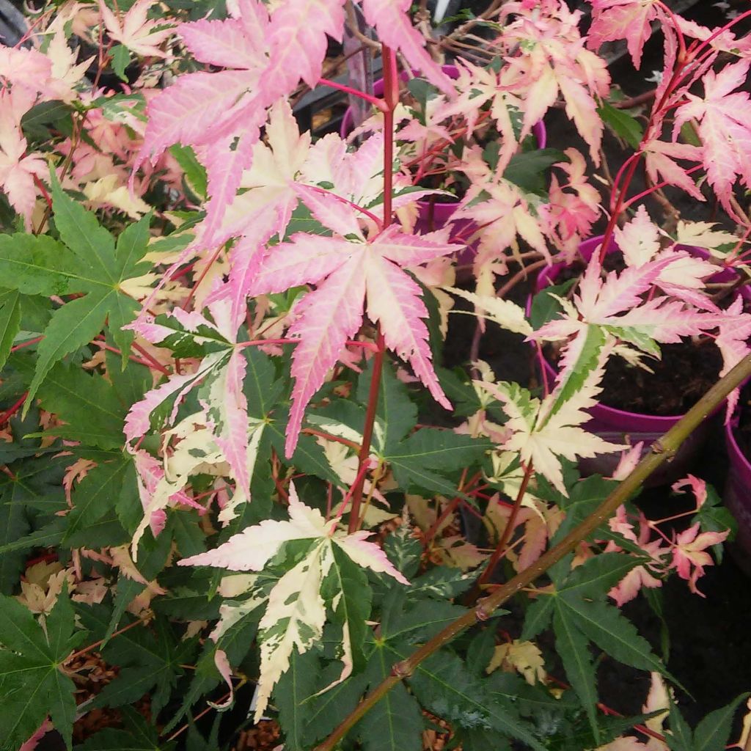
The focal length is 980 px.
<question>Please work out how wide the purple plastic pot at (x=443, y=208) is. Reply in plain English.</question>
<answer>Just about 15.1 centimeters.</answer>
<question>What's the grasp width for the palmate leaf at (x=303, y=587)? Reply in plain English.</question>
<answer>8.0 centimeters or so.</answer>
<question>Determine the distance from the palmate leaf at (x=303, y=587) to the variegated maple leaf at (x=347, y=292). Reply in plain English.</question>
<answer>That's roughly 10.9 centimeters.</answer>
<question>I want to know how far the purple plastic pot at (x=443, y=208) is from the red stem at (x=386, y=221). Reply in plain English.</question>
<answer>That's roughly 44.1 centimeters.</answer>
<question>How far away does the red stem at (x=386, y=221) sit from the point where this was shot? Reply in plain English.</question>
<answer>Roughly 31.5 centimeters from the viewpoint.</answer>
